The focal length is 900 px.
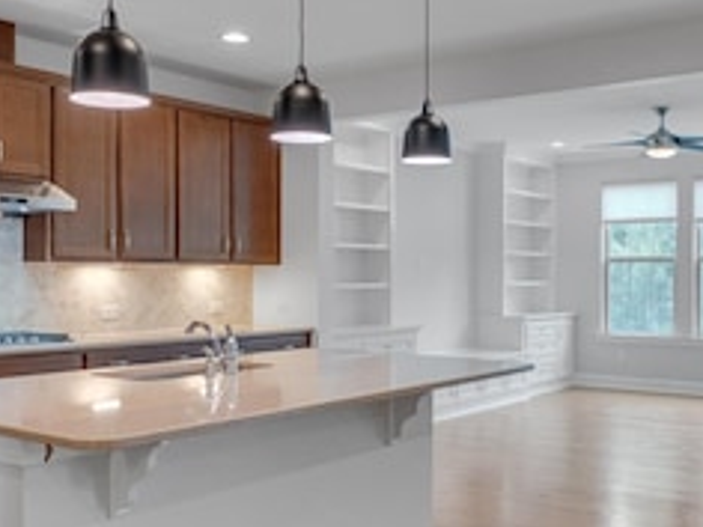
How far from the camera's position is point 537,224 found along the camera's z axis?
10.6 metres

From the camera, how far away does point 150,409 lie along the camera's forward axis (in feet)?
8.76

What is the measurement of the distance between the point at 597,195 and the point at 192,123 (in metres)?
5.74

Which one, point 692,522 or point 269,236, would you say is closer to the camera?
point 692,522

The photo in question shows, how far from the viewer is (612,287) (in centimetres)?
1037

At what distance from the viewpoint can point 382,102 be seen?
21.1 feet

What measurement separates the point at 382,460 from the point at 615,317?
7.21 metres

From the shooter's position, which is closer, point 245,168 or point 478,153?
point 245,168

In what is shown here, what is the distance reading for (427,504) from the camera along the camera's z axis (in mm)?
4032

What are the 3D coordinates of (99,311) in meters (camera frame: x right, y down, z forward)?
(-1.66, 0.33, 6.17)

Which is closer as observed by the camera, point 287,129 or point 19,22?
point 287,129

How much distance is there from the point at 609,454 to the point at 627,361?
3934mm

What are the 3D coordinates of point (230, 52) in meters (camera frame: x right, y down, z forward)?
(-0.77, -1.37, 6.03)

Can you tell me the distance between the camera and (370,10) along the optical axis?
4953 millimetres

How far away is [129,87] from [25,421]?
1.06 metres

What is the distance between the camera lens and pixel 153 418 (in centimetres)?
250

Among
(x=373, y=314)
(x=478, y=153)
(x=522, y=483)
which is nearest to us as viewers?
(x=522, y=483)

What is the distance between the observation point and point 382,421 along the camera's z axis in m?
3.74

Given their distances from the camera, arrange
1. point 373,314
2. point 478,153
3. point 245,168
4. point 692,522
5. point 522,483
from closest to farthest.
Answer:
1. point 692,522
2. point 522,483
3. point 245,168
4. point 373,314
5. point 478,153

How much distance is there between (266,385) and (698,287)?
303 inches

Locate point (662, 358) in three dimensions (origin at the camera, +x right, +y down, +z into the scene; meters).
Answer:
(3.51, 1.08, 9.89)

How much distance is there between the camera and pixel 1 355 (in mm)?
4821

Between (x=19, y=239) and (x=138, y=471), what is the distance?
3362 millimetres
